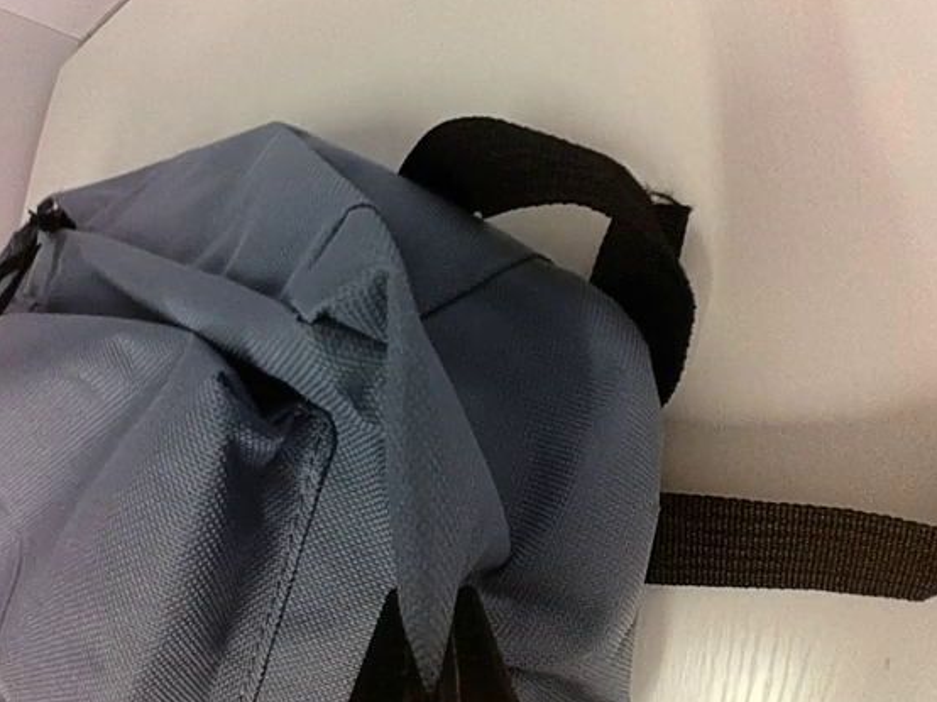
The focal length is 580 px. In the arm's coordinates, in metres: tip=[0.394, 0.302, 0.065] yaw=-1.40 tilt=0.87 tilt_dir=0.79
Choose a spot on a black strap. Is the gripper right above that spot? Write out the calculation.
Black strap: at (810, 547)
Where the gripper would land: (511, 582)
Error right in the image ≈ 0.059 m
Error up in the image ≈ 0.000 m
Image right, in the arm's axes = (cos(yaw), sin(yaw)) = (cos(-1.40), sin(-1.40)) = (0.170, -0.985)
Image up, in the arm's axes = (-sin(yaw), cos(yaw)) = (0.985, 0.170)
Move = error right × image right + error up × image up = 0.059 × (0.170, -0.985) + 0.000 × (0.985, 0.170) = (0.010, -0.058) m
Goal = tip + move = (0.394, 0.302) + (0.010, -0.058) = (0.404, 0.244) m
Length of the move = √(0.010² + (-0.058)²) = 0.059 m
Lined up (within 0.02 m)? 0.059 ≥ 0.02, so no
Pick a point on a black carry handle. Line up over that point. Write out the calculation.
Black carry handle: at (641, 254)
Where the gripper would land: (511, 582)
Error right in the image ≈ 0.020 m
Error up in the image ≈ 0.076 m
Image right, in the arm's axes = (cos(yaw), sin(yaw)) = (cos(-1.40), sin(-1.40)) = (0.170, -0.985)
Image up, in the arm's axes = (-sin(yaw), cos(yaw)) = (0.985, 0.170)
Move = error right × image right + error up × image up = 0.020 × (0.170, -0.985) + 0.076 × (0.985, 0.170) = (0.078, -0.007) m
Goal = tip + move = (0.394, 0.302) + (0.078, -0.007) = (0.472, 0.295) m
Length of the move = √(0.078² + (-0.007)²) = 0.078 m
Lined up before moving (within 0.02 m)? 0.078 ≥ 0.02, so no
